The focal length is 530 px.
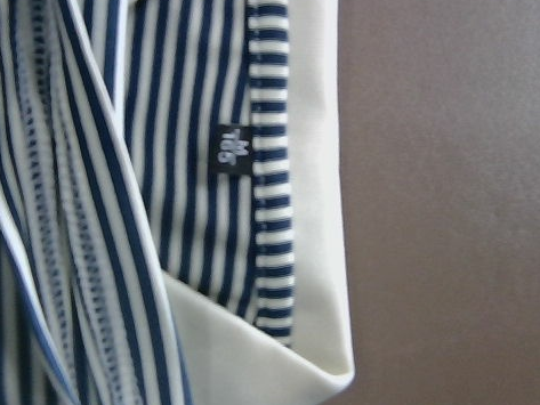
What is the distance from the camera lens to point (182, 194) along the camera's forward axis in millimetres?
144

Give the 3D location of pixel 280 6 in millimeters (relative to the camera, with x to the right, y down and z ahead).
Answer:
(3, -55, 146)

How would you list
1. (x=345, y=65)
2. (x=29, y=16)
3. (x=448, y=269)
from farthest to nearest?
(x=448, y=269) > (x=345, y=65) > (x=29, y=16)

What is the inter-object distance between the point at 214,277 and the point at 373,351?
0.222ft

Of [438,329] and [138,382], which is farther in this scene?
[438,329]

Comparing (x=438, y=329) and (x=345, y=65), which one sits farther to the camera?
(x=438, y=329)

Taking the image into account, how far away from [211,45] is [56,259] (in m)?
0.071

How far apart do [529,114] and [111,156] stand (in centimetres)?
15.8

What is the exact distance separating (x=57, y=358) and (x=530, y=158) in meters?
0.178

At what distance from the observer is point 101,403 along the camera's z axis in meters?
0.134

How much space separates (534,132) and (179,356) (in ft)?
0.512

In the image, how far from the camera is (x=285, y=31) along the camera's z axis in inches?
5.79

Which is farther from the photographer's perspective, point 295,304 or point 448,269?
point 448,269

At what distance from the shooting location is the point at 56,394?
136mm

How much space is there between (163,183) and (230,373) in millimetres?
57

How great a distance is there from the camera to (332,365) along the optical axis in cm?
16.3

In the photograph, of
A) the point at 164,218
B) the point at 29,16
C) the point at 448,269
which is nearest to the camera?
the point at 29,16

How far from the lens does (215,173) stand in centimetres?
14.7

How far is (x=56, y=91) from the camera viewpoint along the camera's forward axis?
0.121m

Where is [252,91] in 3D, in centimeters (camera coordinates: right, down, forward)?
(-0.5, -3.1, 14.7)

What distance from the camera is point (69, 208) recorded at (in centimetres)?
12.5

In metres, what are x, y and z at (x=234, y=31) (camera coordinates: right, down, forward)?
(-0.010, -0.048, 0.146)

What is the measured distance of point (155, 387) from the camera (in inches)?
5.26
